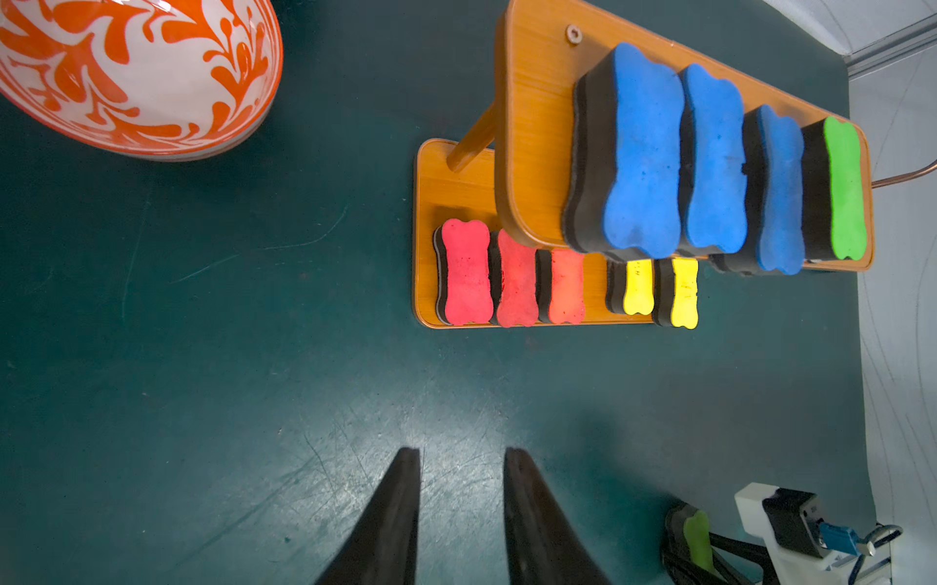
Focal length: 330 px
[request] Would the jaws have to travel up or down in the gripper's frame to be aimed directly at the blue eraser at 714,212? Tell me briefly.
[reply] The gripper should go up.
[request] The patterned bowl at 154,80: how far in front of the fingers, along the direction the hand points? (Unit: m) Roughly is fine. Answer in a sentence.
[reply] The forward distance from the fingertips along the gripper's pointing direction to the patterned bowl at 154,80 is 0.15 metres.
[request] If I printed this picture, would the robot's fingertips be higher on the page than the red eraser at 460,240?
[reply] No.
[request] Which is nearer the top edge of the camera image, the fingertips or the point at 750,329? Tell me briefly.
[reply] The point at 750,329 is closer to the top edge than the fingertips.
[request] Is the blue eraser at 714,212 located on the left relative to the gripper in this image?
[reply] No
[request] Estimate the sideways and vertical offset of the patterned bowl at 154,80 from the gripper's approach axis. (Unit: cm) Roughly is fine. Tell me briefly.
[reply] Shift 17 centimetres left and 10 centimetres up.
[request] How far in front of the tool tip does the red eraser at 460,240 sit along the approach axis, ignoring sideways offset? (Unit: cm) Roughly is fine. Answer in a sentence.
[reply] Along the tool axis, the red eraser at 460,240 sits beyond the tool tip by 16 centimetres.
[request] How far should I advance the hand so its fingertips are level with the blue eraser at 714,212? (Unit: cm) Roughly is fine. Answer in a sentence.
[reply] Only counting the approach direction, the blue eraser at 714,212 is forward of the fingertip plane by 6 centimetres.
